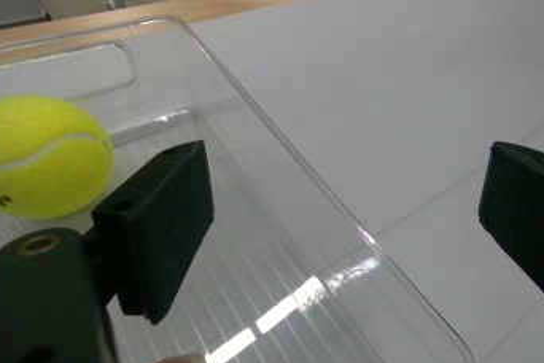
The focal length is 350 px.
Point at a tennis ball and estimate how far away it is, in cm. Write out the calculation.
Pixel: (50, 145)
Edge pixels: (50, 97), (50, 217)
Apparent span = 217 − 97 = 120 px
Physical span ≈ 6.2 cm
Distance = focal length × physical span / apparent span = 350 × 6.2 / 120 = 18.1 cm
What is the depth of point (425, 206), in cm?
24.8
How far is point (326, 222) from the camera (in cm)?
22.7
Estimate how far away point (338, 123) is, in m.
0.291
